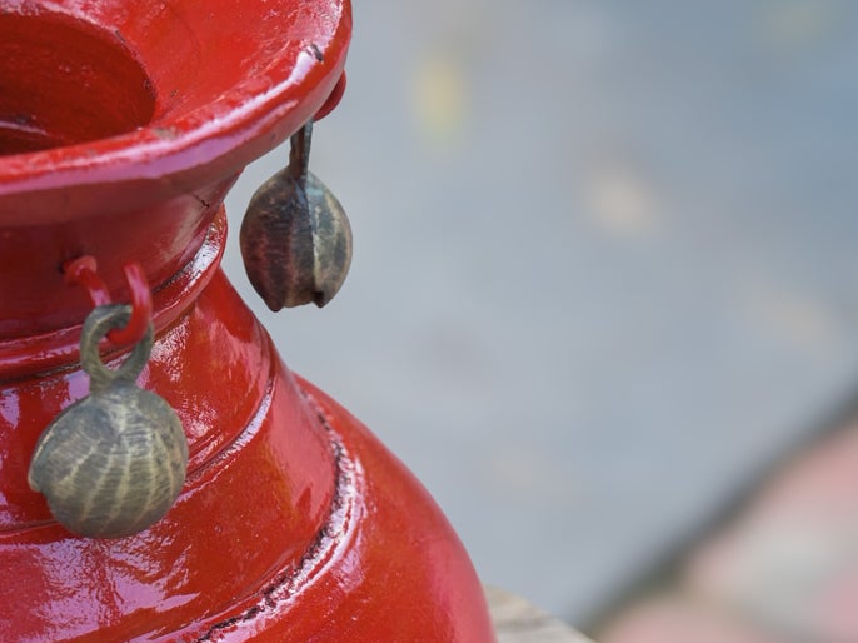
Depth to point (272, 80), please. I need it in millimeters.
801
What is the depth value of the hanging bell at pixel (111, 443) (millimeters)?
793
Report the depth value at point (21, 95). I need it in millimeters.
903
Give me the depth of point (348, 583). I need it in millimeters.
868
Quick one: depth of point (19, 10) (millimeters)?
886
distance from point (21, 95) to the hanging bell at pixel (111, 443) (millimeters)?
135
